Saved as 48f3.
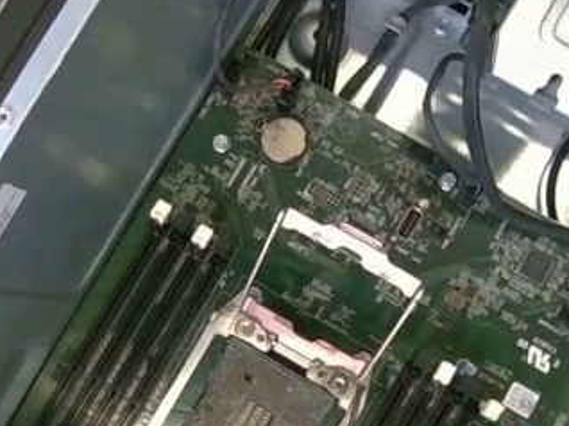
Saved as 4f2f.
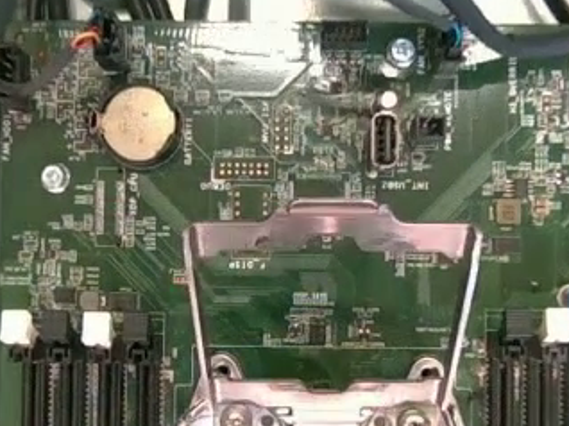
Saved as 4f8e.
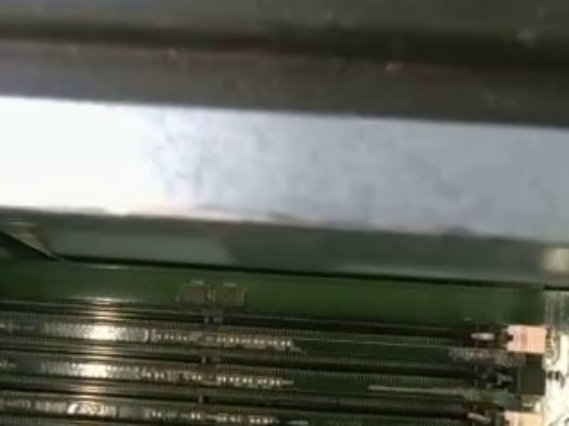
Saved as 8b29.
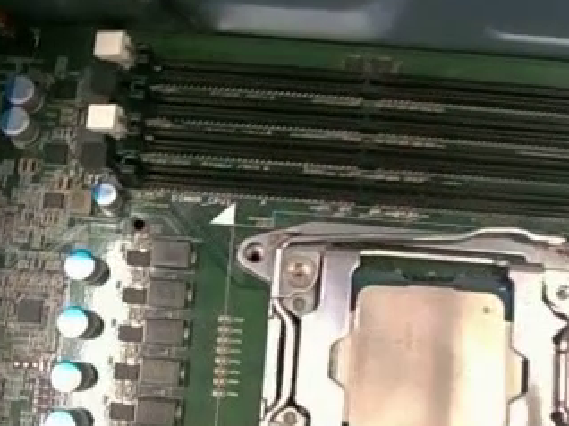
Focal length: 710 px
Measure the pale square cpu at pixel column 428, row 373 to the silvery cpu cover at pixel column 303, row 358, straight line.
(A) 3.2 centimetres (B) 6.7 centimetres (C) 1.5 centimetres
A
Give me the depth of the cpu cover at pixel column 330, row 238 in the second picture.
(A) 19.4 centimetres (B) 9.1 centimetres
A
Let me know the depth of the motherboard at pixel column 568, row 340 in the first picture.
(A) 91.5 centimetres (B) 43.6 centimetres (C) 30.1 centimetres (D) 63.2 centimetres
C
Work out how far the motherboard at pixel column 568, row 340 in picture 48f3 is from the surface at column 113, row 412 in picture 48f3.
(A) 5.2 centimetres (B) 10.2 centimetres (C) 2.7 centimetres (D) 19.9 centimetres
D
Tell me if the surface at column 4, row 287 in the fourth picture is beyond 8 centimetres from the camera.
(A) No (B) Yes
B
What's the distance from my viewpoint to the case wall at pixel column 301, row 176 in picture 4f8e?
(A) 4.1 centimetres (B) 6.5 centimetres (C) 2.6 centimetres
A
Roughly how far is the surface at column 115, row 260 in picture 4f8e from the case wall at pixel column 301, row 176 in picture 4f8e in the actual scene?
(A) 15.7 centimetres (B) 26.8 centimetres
A
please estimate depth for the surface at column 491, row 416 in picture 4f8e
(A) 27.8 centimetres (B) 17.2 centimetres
B
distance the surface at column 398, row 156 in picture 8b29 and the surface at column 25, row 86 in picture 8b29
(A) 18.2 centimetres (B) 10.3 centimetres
B
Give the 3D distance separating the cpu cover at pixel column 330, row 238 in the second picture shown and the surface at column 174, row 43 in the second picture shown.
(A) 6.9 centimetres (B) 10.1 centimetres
A
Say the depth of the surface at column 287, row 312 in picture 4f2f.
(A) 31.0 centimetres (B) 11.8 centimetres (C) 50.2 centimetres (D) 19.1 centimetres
D
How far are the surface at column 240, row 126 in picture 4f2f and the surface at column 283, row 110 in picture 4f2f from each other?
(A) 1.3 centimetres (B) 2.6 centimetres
A
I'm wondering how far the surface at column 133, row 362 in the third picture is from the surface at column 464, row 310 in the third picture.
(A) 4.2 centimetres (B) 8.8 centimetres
B
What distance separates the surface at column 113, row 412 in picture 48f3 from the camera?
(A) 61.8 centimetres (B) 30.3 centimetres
B
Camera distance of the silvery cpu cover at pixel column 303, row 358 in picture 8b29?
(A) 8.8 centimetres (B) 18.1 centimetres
B
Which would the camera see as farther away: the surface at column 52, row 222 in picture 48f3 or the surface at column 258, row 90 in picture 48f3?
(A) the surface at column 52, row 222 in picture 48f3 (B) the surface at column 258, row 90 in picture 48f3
B
